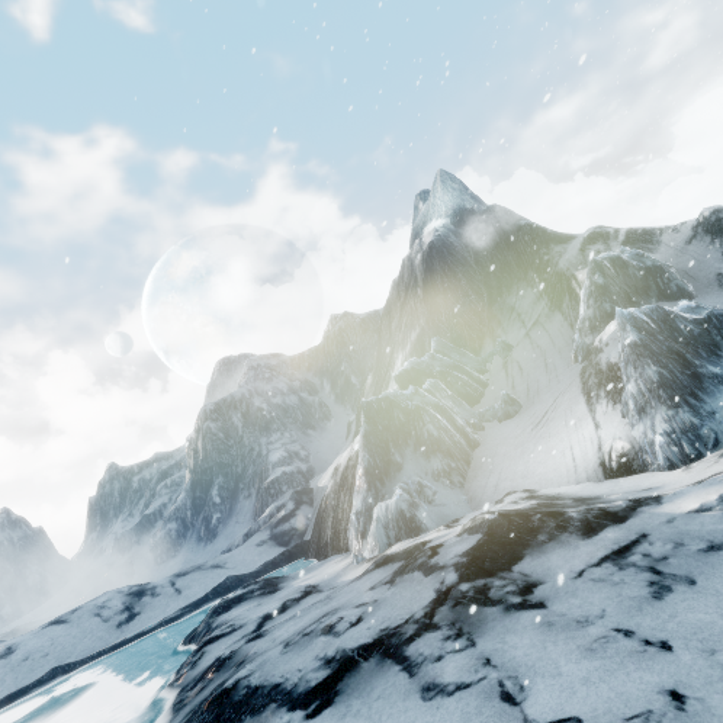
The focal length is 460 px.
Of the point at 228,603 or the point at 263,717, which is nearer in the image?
the point at 263,717

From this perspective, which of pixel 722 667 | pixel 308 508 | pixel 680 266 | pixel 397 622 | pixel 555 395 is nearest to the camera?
pixel 722 667

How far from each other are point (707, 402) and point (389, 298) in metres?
38.6

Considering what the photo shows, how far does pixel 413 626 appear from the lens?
9457 mm

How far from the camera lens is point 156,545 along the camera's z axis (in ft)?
209

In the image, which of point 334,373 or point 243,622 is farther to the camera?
point 334,373

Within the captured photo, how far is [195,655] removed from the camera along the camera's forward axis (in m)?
16.4

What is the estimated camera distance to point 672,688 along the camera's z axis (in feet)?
17.7

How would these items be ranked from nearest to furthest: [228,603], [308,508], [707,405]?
[707,405] → [228,603] → [308,508]

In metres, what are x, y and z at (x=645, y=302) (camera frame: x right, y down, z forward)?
(15.75, -3.31, 25.64)

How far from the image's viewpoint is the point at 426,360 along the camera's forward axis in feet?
117

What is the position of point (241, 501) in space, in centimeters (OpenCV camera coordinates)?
(-1548, 1796, 6115)

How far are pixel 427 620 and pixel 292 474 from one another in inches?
1882

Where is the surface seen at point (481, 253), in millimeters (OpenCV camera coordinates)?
(12050, -10958, 46183)

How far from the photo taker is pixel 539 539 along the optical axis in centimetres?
1136

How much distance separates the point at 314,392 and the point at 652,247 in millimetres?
55671

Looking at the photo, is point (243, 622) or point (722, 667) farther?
point (243, 622)

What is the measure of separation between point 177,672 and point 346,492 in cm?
1273

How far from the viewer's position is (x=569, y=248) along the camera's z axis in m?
37.9

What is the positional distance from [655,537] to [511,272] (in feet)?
117

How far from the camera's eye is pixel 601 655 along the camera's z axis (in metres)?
6.51

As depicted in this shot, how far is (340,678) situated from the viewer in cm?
887

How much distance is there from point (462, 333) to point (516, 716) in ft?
117
